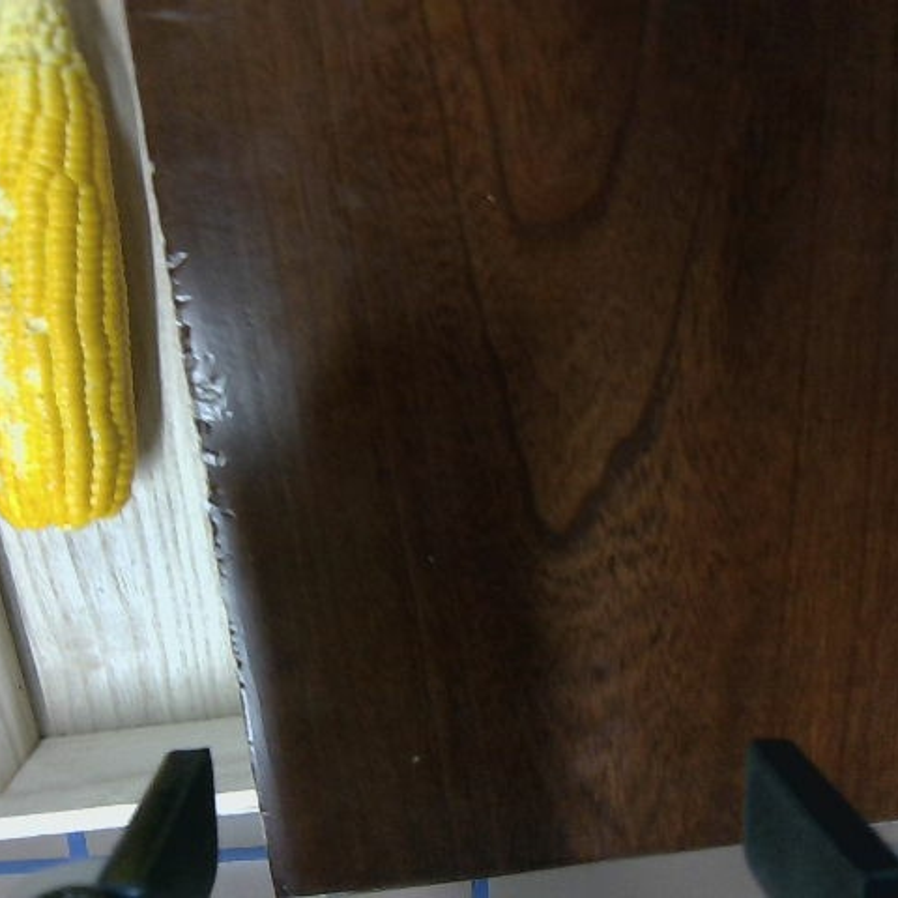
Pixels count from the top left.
what's the forward distance to the corn from the fingertips along the approach axis
Tell me briefly.
Approximately 12.6 cm.
How far to the side of the end effector does the corn lie? Tell me briefly.
Just about 12.7 cm to the left.
Give the up/down error between the gripper's forward axis and the corn, measured in the wrist camera view. Tell me briefly.
Nudge it 8.3 cm up.
